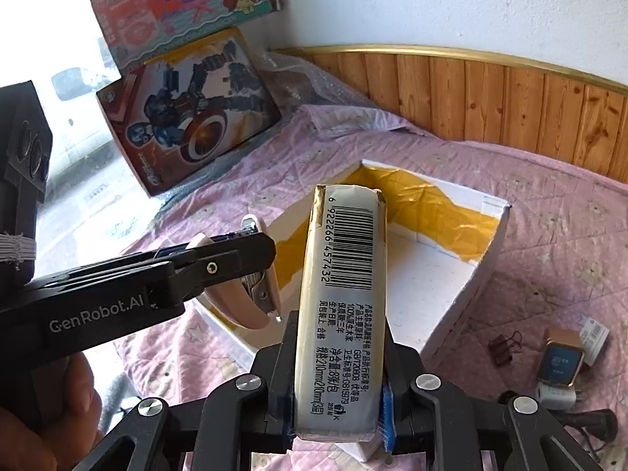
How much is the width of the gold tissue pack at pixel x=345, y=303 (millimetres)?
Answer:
I'd say 25 millimetres.
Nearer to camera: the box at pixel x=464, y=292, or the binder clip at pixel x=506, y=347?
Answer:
Closer: the box
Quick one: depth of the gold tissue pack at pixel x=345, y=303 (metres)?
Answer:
I'd estimate 0.089 metres.
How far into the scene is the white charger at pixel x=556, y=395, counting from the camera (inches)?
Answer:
Close to 9.7 inches.
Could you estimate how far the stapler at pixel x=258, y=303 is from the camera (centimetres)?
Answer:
It's about 17.0 centimetres away.
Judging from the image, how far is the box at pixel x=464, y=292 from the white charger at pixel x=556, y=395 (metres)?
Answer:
The distance is about 0.167 metres.
